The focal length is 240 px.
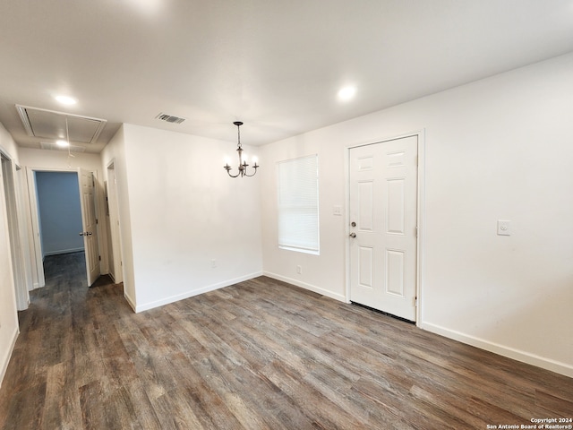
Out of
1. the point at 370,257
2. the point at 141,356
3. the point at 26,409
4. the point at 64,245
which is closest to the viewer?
the point at 26,409

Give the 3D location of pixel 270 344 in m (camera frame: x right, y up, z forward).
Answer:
(-0.16, -1.29, 2.38)

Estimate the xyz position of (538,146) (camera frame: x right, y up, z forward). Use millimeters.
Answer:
(2023, 550, 1916)

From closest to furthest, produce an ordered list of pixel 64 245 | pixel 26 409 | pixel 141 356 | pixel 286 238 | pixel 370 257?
pixel 26 409
pixel 141 356
pixel 370 257
pixel 286 238
pixel 64 245

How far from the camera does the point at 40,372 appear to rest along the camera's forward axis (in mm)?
2039

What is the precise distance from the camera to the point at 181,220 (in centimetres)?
350

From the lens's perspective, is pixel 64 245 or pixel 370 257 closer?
pixel 370 257

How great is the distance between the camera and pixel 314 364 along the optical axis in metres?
2.08

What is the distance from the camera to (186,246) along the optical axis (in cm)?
355

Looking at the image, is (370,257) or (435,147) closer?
(435,147)

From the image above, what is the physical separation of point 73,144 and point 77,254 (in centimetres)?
442

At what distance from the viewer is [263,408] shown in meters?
1.64

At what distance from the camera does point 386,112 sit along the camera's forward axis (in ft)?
9.05

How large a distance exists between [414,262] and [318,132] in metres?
2.15

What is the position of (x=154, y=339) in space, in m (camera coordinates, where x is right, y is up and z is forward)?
(-1.39, -1.31, 2.52)

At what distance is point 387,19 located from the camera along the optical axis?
4.57 feet

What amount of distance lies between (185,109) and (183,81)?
639mm

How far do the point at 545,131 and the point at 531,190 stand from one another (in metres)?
0.47

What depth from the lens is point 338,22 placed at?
1.41 m

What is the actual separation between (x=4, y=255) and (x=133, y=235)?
1.12 metres

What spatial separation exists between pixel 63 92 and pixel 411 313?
4.11 metres

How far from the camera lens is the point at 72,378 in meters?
1.96

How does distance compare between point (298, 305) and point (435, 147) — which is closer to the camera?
point (435, 147)
